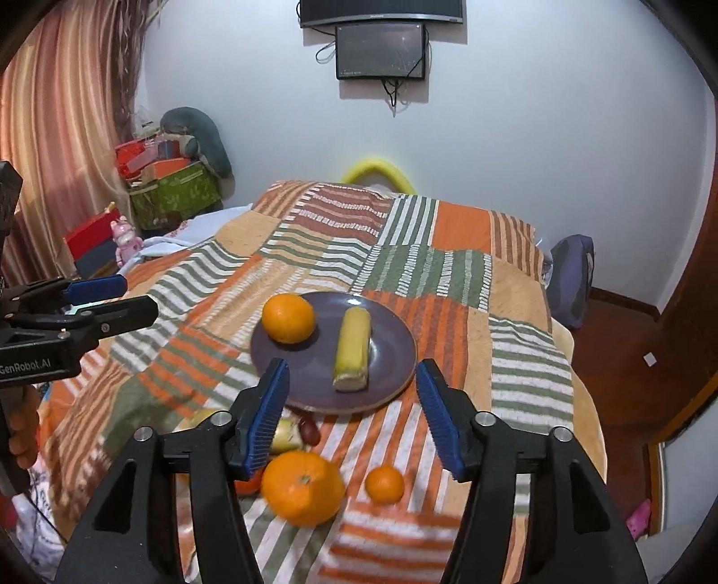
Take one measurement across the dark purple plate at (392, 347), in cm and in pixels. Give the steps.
Real span ≈ 18.9 cm
Edge pixels: (251, 347), (415, 358)
Span in pixels = √((415 - 251)² + (358 - 347)²) = 164 px
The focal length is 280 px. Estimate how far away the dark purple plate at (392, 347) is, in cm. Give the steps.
Distance from the camera = focal length · real span / span in pixels = 280 · 18.9 / 164 = 32.3 cm
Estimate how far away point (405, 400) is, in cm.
26.4
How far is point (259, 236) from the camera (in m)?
0.520
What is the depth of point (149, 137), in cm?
128.4
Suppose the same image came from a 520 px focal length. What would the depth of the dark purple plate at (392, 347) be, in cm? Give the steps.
Distance from the camera = focal length · real span / span in pixels = 520 · 18.9 / 164 = 59.9 cm
